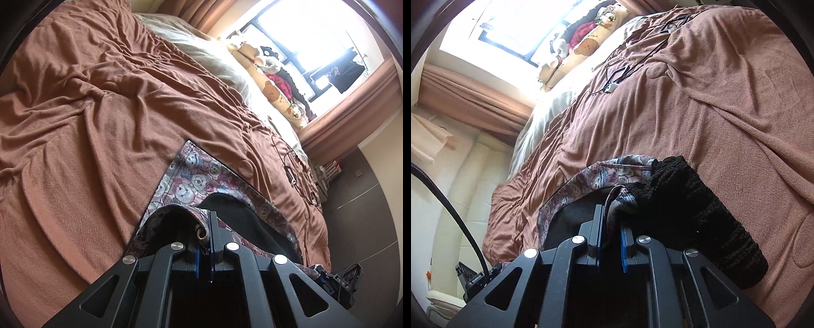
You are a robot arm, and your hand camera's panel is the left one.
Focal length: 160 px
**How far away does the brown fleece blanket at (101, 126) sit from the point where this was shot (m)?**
~0.218 metres

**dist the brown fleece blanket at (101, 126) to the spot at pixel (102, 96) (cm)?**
~7.6 centimetres

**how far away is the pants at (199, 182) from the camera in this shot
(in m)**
~0.287 metres

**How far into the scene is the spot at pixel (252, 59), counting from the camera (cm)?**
~101.6 centimetres

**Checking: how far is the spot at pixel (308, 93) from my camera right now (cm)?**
~176.2 centimetres

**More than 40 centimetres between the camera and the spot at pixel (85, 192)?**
no

